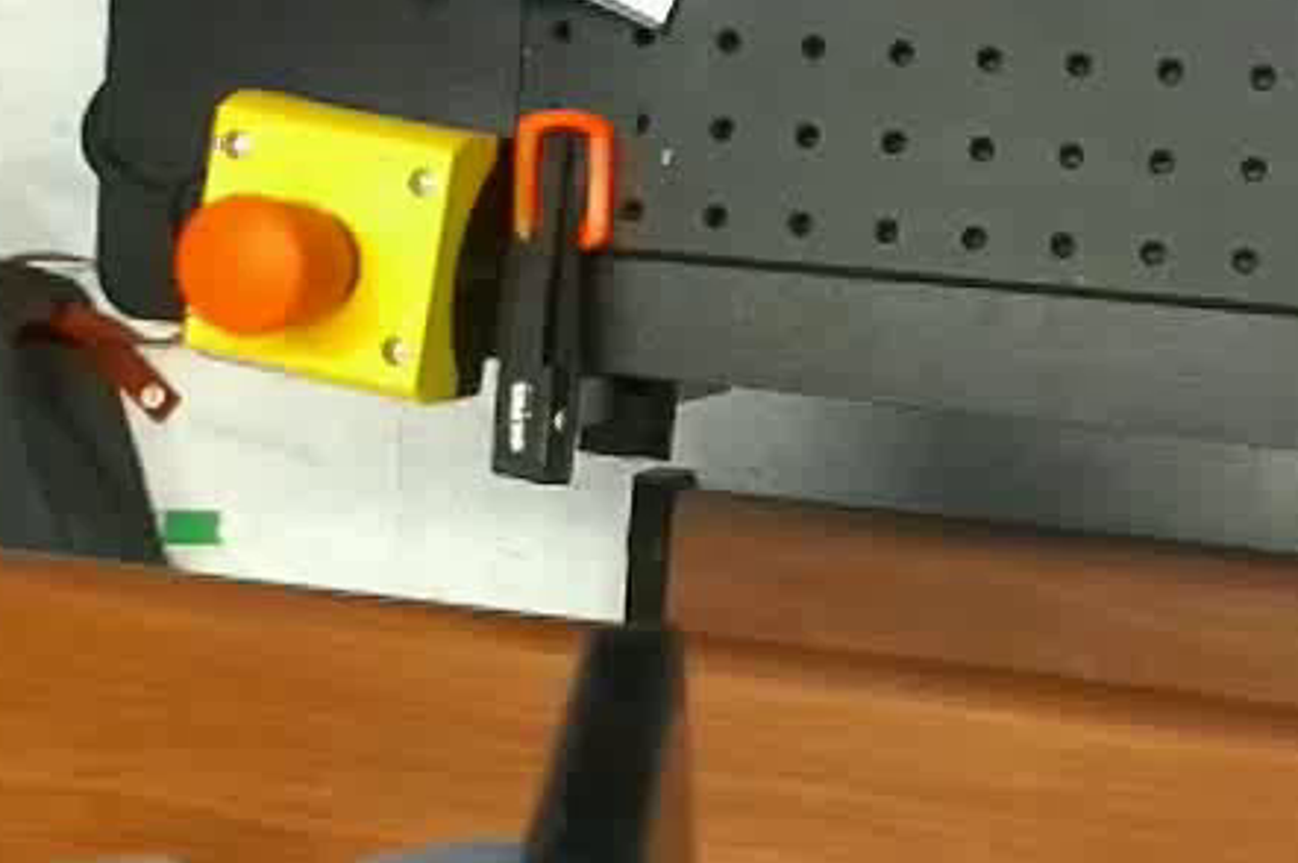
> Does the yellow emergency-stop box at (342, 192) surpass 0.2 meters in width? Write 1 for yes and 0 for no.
0
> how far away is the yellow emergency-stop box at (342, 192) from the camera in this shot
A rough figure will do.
0.60 meters.
